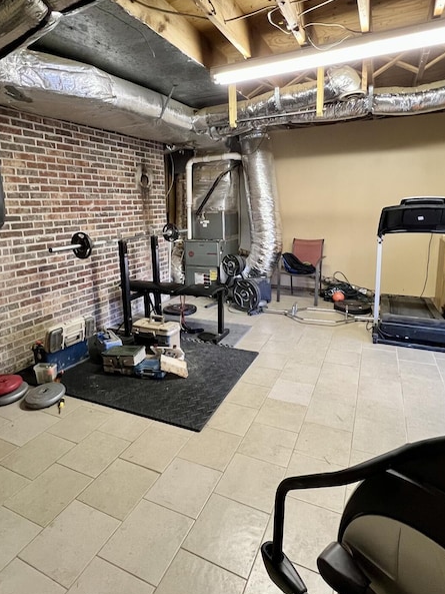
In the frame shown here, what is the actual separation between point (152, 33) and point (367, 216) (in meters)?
3.98

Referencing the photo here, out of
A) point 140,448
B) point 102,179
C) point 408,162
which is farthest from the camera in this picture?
point 408,162

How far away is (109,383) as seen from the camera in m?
2.89

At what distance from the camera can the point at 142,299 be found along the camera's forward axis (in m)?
4.66

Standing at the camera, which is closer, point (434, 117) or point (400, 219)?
point (400, 219)

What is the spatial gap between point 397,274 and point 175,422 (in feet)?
13.8

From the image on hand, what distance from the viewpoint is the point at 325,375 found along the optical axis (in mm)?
2971

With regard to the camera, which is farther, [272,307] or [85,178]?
[272,307]

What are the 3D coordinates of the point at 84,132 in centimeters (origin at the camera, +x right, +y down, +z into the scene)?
(-150, -180, 347)

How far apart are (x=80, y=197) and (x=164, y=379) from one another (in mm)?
2143

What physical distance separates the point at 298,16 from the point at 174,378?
2.97 meters

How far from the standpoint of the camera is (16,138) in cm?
283

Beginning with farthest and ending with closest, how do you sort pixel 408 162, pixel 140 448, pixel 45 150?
pixel 408 162, pixel 45 150, pixel 140 448

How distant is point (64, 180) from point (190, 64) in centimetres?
168

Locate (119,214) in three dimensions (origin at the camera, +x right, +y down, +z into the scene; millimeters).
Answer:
(-1309, -1065, 4150)

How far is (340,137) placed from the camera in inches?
194

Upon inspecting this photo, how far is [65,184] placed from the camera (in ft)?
11.0

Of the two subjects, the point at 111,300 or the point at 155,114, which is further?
the point at 111,300

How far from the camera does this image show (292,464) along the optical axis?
6.56 ft

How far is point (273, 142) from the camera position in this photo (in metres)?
5.41

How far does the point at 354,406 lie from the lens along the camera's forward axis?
2.52 m

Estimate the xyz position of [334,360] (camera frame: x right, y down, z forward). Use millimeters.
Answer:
(1050, 566, 3234)

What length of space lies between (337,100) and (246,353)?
8.78 feet
